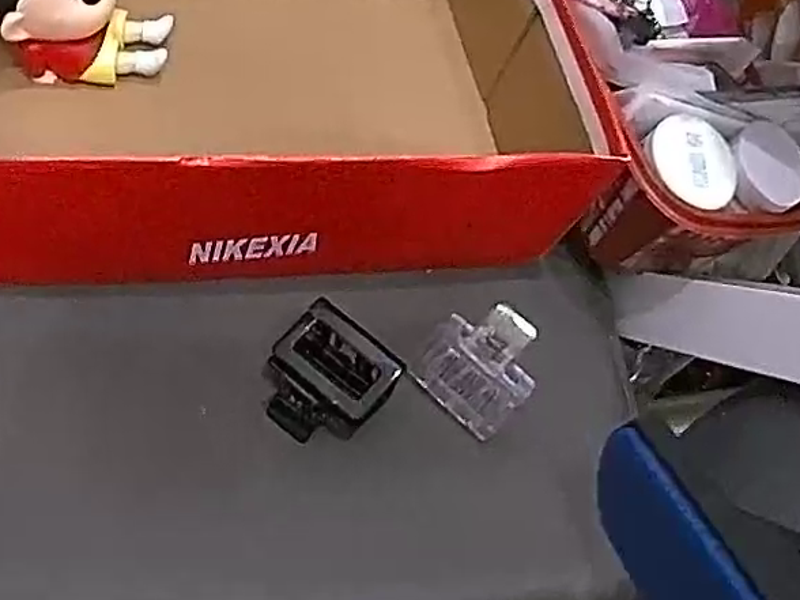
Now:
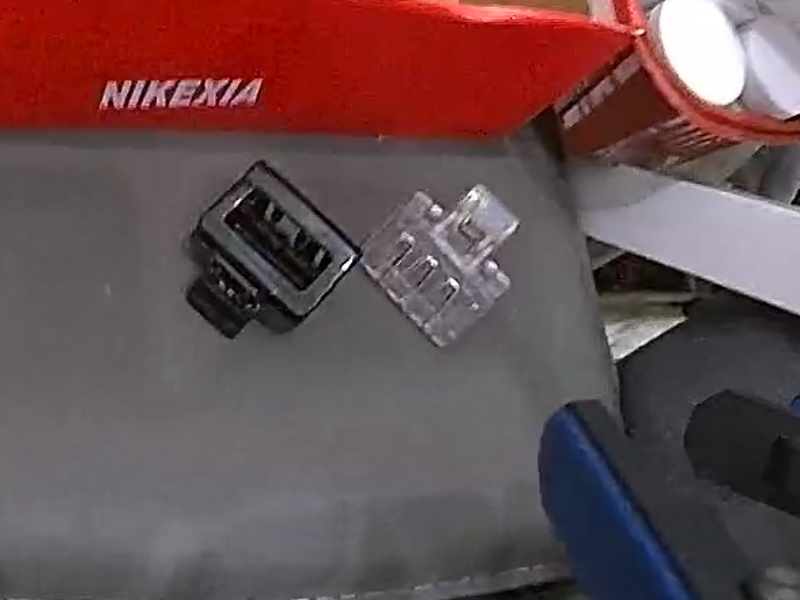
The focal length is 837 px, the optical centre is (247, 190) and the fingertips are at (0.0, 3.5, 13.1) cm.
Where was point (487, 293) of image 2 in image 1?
[518, 393]
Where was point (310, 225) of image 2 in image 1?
[364, 347]
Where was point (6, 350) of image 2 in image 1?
[120, 458]
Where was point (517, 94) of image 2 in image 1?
[537, 223]
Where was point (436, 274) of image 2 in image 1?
[477, 381]
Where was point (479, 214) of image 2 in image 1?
[502, 327]
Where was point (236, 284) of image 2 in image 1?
[304, 398]
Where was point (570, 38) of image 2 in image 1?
[573, 172]
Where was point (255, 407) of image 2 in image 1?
[324, 496]
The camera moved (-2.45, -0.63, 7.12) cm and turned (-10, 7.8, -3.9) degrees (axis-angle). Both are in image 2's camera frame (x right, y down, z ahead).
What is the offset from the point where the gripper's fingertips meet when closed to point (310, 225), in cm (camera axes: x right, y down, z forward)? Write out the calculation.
Match in image 1: (364, 347)
Lens distortion: small
With the camera's turn undone = (364, 347) rotated by (10, -7.8, 3.9) degrees = (242, 202)
Parallax in x = 242 - 310 = -68 px
Pixels from centre = 242 - 247 = -5 px
Depth = (focal length * move right - pixels from centre * move ahead) / parallax = (837 * (-2.45) - (-5) * 7.12) / (-68) = (-2050.65 - (-35.6)) / (-68) = -2015.05 / (-68) = 29.6 cm
Right of the camera = (x - centre x) * depth / focal length = (310 - 247) * 29.6 / 837 = 2.2 cm
Down from the camera = (y - centre y) * depth / focal length = (225 - 190) * 29.6 / 837 = 1.2 cm
Offset = (right, down, depth) - fingertips = (2.2, 1.2, 29.6) - (0.0, 3.5, 13.1) = (2.2, -2.3, 16.5) cm
If I closed now, would that point be between the fingertips? no
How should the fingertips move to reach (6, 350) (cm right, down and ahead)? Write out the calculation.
Match in image 1: (120, 458)
Lens distortion: too large to triangulate
Depth ≈ 27.4 cm
Right of the camera ≈ -8.3 cm
Down from the camera ≈ 5.5 cm
Offset = (right, down, depth) - fingertips = (-8.3, 5.5, 27.4) - (0.0, 3.5, 13.1) = (-8.3, 2.0, 14.3) cm
If I closed now, would that point be between the fingertips? no
